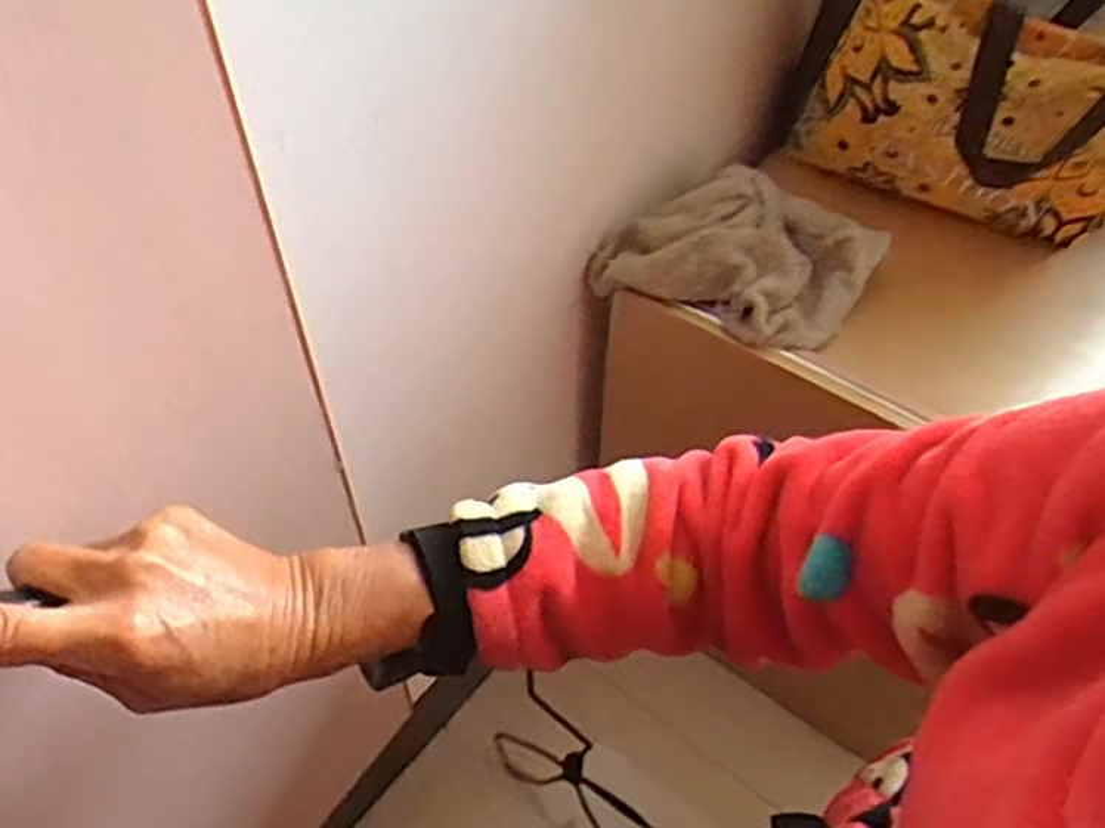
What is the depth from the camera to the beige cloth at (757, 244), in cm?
71.1
